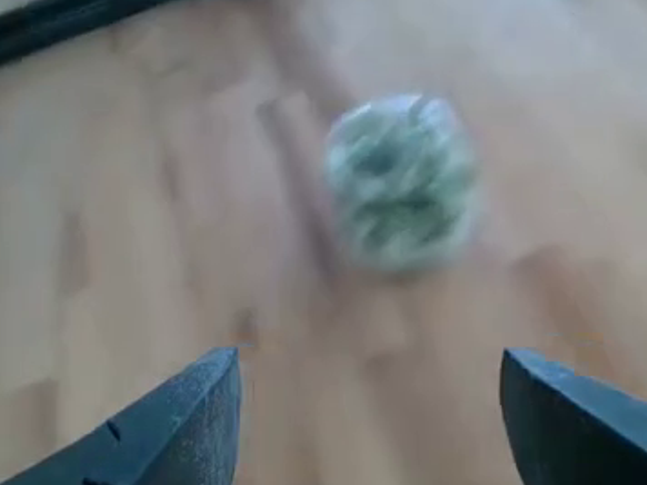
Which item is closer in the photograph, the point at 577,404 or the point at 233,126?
the point at 577,404

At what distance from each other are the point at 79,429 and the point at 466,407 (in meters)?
0.277

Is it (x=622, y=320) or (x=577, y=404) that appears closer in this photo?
(x=577, y=404)

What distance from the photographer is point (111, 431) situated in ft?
0.235

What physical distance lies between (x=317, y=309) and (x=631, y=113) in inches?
12.10

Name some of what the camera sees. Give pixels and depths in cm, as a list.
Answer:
- bin (402, 177): 42.9 cm

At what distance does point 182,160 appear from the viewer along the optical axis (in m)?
0.548

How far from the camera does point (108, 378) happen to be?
0.440 metres

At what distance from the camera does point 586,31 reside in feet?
1.805

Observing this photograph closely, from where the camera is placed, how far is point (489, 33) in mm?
571

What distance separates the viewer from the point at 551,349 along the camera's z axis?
39.6 centimetres

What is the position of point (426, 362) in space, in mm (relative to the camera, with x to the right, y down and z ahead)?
(71, 84, 406)

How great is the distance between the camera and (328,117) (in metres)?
0.547

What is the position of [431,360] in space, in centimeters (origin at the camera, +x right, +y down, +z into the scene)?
(7.5, 8.2, 40.6)

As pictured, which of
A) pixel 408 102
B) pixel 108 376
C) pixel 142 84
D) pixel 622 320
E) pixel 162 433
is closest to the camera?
pixel 162 433

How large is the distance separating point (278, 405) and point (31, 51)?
1.739 ft

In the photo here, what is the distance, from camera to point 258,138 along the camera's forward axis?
1.793 ft

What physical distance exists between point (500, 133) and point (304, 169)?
0.170m
